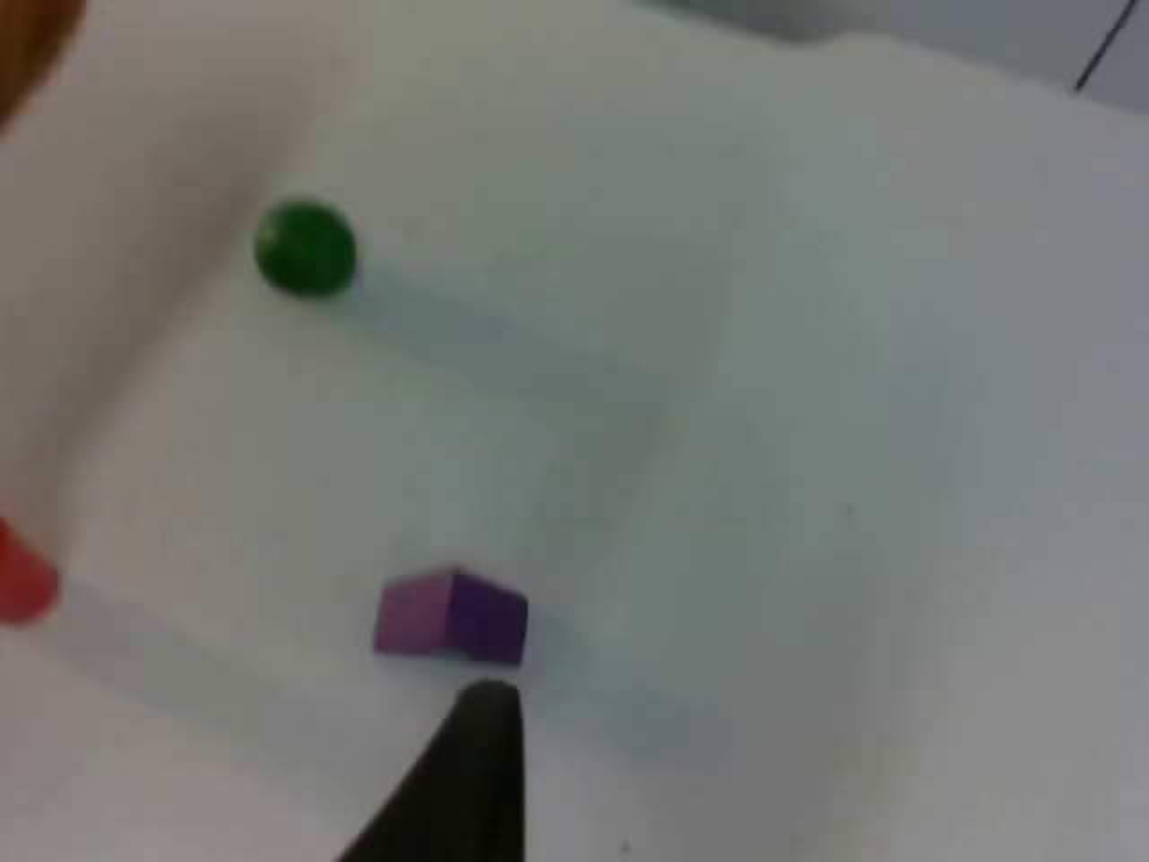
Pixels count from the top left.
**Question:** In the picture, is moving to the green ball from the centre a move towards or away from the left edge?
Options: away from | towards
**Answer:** towards

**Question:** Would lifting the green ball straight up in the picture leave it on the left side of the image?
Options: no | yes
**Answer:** yes

